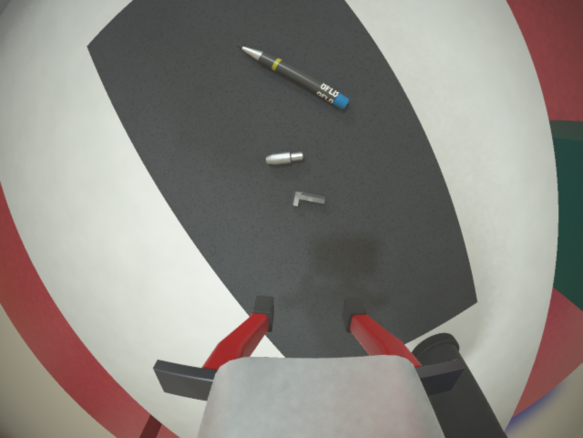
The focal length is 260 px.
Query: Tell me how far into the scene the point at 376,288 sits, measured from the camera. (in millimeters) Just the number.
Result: 320
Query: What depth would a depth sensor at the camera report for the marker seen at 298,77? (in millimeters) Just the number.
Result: 238
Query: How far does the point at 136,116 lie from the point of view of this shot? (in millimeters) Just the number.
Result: 266
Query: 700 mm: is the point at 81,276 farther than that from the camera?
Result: No
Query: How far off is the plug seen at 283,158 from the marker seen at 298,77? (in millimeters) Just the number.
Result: 87
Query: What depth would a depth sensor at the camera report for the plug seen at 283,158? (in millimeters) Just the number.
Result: 264
